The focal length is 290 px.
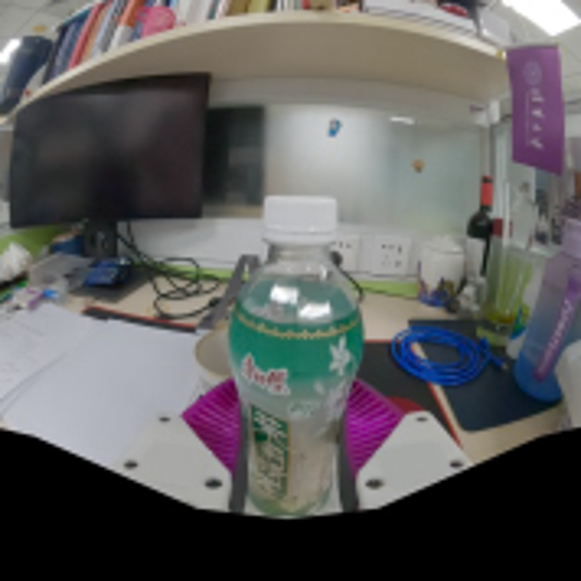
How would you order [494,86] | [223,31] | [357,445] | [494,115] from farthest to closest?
[494,115]
[494,86]
[223,31]
[357,445]

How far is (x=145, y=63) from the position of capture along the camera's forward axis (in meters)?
0.348

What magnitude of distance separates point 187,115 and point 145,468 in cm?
59.3

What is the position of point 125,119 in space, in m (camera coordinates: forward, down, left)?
(0.439, -0.346, 0.347)

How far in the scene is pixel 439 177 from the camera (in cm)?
53.9

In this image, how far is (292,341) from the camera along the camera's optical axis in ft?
0.303

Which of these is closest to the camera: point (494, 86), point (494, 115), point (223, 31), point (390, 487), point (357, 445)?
point (390, 487)

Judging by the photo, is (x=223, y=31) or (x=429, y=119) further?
(x=429, y=119)

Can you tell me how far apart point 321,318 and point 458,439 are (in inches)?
10.03

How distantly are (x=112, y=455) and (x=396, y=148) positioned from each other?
69.0 centimetres

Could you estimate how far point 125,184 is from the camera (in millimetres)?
497

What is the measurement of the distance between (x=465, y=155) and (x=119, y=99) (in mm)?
781

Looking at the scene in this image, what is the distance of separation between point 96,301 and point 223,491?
0.564 metres

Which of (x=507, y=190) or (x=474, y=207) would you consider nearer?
(x=507, y=190)

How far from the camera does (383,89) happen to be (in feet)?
1.544

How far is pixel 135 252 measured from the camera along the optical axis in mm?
610

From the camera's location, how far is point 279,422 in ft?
0.351

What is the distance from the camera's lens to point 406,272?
23.00 inches

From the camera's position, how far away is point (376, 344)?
412 mm

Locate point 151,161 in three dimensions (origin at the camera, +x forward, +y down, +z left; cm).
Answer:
(49.1, -25.7, 28.6)

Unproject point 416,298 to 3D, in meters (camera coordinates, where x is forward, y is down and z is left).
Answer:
(0.580, 0.022, -0.272)

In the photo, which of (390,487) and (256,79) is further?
(256,79)

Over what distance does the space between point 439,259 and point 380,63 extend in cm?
38.2
